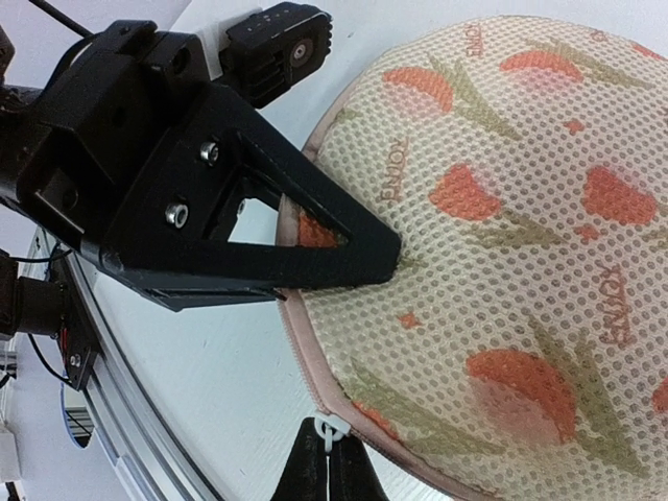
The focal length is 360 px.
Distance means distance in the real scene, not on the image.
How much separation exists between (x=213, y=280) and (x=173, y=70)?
5.9 centimetres

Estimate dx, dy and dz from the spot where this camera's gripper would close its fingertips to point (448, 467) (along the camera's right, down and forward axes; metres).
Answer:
(0.031, 0.005, -0.015)

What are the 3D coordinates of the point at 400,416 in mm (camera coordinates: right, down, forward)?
(19, 44, 87)

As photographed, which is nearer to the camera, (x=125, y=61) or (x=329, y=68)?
(x=125, y=61)

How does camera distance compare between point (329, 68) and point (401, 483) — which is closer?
point (401, 483)

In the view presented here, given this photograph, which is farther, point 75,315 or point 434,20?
point 75,315

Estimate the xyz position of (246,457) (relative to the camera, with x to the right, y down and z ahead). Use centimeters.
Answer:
(-5.1, 13.1, 19.9)

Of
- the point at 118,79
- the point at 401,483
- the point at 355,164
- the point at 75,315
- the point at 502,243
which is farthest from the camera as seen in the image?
the point at 75,315

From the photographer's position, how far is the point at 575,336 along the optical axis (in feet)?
0.250

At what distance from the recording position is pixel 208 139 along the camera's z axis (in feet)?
0.323

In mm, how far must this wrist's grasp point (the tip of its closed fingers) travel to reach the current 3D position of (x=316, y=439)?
16

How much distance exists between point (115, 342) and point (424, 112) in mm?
327

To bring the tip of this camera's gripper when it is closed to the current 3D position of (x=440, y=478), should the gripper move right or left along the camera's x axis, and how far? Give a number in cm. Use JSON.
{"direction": "right", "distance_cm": 2.9}

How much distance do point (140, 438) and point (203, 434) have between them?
0.228ft

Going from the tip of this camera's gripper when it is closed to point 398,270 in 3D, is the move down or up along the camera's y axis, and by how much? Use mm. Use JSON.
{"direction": "up", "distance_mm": 46}

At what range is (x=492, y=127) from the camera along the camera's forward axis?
10.5 cm

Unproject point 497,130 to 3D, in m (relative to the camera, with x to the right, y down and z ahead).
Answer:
(0.056, -0.039, 0.104)

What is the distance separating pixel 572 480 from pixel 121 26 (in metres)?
0.178

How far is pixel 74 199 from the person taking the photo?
0.257 ft

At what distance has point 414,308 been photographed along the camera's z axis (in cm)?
9.7

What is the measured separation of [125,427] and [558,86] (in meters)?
0.361

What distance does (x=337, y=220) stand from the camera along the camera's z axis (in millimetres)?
101

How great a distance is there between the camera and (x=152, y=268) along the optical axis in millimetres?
84

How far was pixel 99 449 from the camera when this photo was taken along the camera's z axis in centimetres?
26.6

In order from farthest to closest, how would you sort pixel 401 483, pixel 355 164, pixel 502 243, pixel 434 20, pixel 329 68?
pixel 329 68, pixel 434 20, pixel 401 483, pixel 355 164, pixel 502 243

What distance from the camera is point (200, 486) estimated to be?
0.205 m

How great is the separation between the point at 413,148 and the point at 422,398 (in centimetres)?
7.7
